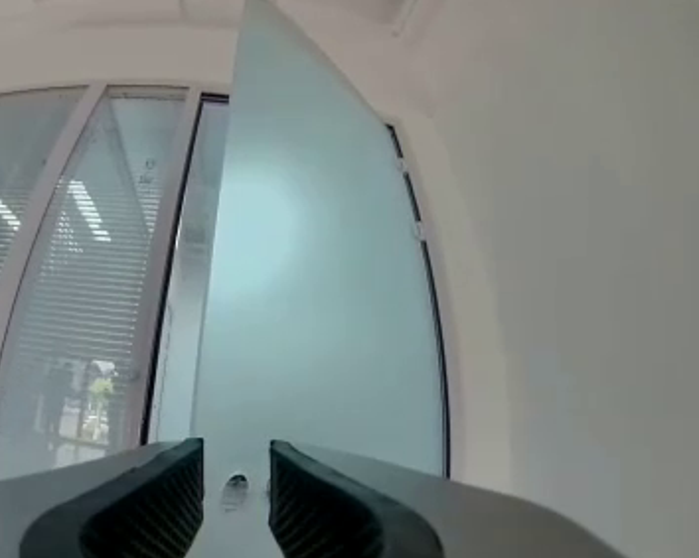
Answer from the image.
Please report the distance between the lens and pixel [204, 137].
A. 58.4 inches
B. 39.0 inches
B
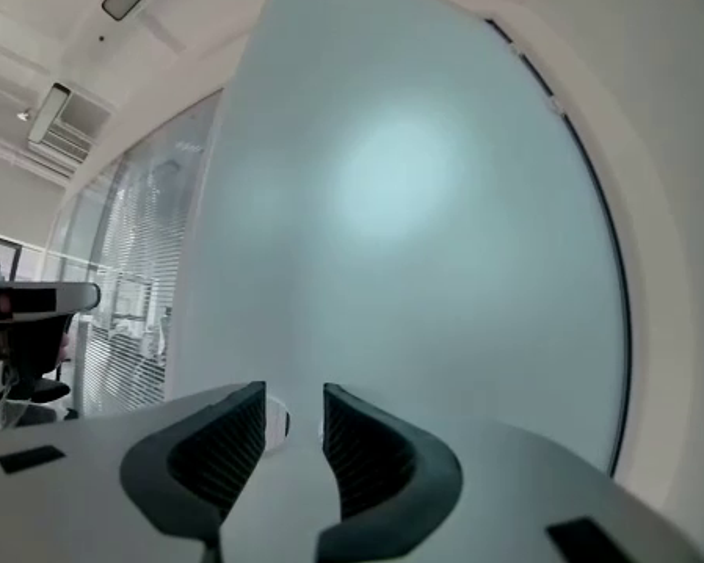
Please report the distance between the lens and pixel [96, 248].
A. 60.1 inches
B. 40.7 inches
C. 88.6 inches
B
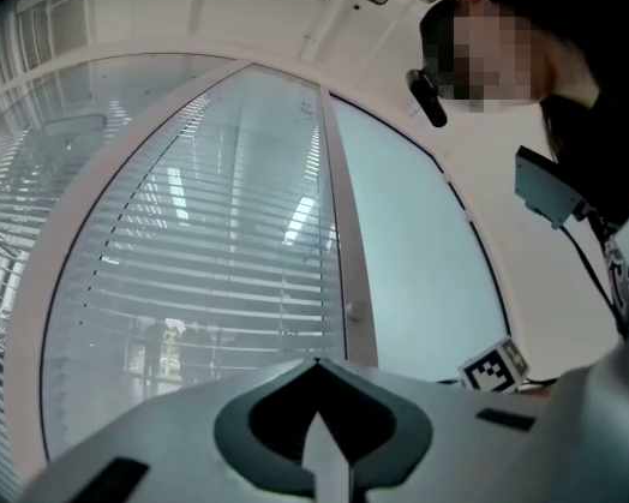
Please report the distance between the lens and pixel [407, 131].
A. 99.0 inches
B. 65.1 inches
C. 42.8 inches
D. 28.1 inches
C
